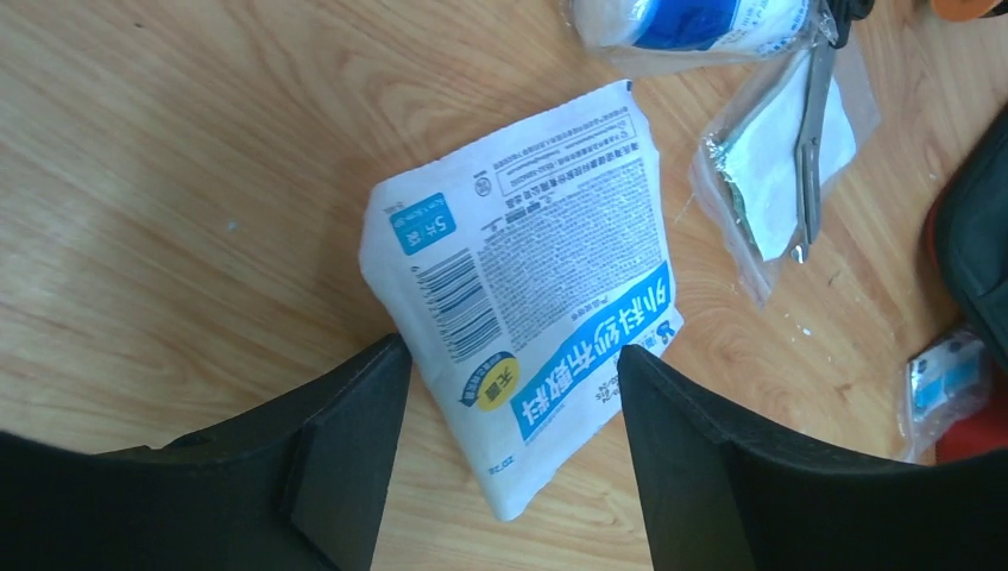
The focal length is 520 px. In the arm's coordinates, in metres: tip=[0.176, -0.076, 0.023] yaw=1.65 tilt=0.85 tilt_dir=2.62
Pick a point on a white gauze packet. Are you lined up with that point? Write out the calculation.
White gauze packet: pixel (535, 299)
Where the gripper would land if lowered straight down: (510, 354)
Error right in the picture ≈ 0.009 m
Error up in the picture ≈ 0.015 m
Picture right, in the arm's axes = (cos(yaw), sin(yaw)) = (cos(1.65), sin(1.65)) = (-0.079, 0.997)
Picture up, in the arm's axes = (-sin(yaw), cos(yaw)) = (-0.997, -0.079)
Move = error right · picture right + error up · picture up = 0.009 · (-0.079, 0.997) + 0.015 · (-0.997, -0.079) = (-0.016, 0.008) m
Target = tip + move = (0.176, -0.076) + (-0.016, 0.008) = (0.160, -0.068) m
Distance to move = √((-0.016)² + 0.008²) = 0.018 m
Lined up (within 0.02 m)? 0.018 < 0.02, so yes
